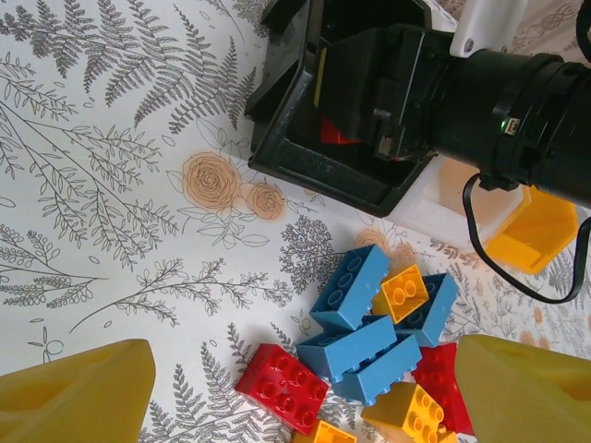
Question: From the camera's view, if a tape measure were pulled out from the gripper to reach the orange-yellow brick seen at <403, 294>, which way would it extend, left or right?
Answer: right

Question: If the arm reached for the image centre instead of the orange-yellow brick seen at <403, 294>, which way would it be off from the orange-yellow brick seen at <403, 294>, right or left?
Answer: left

